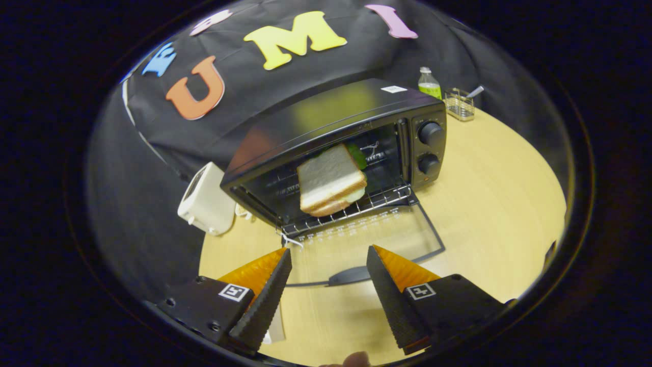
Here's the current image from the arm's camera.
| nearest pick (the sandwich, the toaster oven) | the sandwich |
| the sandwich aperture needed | 103 millimeters |
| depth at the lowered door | 270 millimeters |
